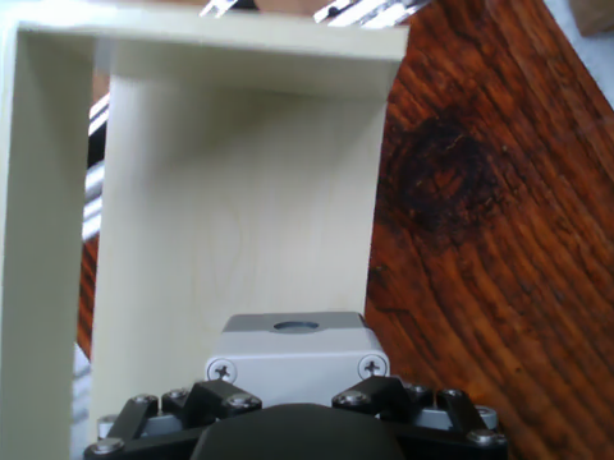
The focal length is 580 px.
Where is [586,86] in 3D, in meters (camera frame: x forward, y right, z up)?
(0.575, 0.278, 0.143)

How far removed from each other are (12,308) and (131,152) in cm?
13.2

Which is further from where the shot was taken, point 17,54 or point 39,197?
point 39,197

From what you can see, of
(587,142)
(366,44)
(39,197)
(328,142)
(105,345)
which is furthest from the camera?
(587,142)

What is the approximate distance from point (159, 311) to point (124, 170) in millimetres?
89

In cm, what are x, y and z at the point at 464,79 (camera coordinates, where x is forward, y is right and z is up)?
(58.5, 16.0, 15.2)

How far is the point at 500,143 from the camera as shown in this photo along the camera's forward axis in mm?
588

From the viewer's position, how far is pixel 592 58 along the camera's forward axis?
0.572 metres

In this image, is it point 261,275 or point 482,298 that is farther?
point 482,298

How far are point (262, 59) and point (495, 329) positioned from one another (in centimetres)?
45.3

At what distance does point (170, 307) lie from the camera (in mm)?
359

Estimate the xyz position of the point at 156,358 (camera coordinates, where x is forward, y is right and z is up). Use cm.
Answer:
(36.3, -9.4, -8.0)

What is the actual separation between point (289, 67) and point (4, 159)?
12.5 cm

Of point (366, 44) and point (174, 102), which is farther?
point (174, 102)

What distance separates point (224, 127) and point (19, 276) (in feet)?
0.475

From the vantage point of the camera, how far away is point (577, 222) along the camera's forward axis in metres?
0.588

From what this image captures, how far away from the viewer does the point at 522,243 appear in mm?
594

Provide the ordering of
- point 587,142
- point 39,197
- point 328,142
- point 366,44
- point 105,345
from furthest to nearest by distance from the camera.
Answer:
1. point 587,142
2. point 105,345
3. point 328,142
4. point 39,197
5. point 366,44

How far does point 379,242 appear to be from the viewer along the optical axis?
23.90 inches

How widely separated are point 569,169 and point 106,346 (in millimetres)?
468

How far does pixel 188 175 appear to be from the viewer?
35.1cm

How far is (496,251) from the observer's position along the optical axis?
1.958ft

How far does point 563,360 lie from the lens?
60.0 cm
